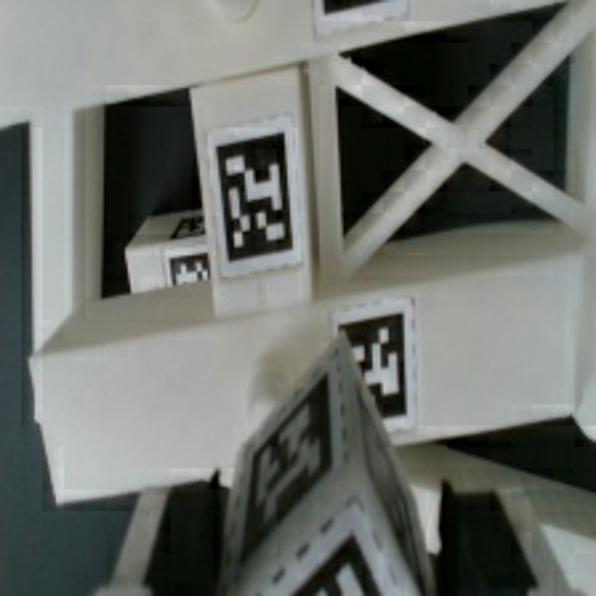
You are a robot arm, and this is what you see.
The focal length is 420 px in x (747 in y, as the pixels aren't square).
> Give the square tag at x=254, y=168's coordinates in the camera frame, in inches, with axes x forward, y right, z up.
(4.7, -0.5, 0.8)
